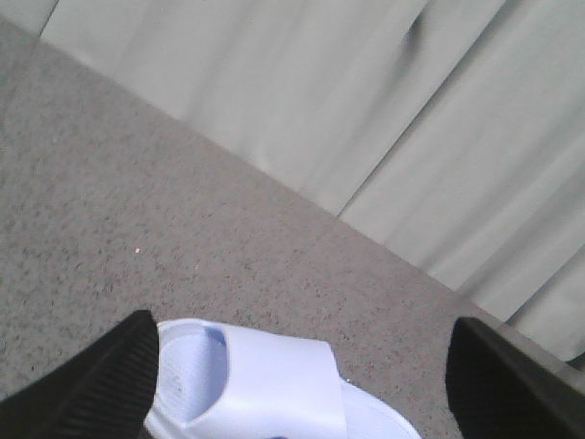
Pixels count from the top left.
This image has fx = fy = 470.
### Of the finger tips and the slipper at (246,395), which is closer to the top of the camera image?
the finger tips

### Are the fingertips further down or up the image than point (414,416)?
up

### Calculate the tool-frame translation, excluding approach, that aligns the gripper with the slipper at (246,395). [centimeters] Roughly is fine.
3 centimeters to the left, 12 centimeters down

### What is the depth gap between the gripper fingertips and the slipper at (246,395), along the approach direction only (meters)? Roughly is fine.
0.12 meters

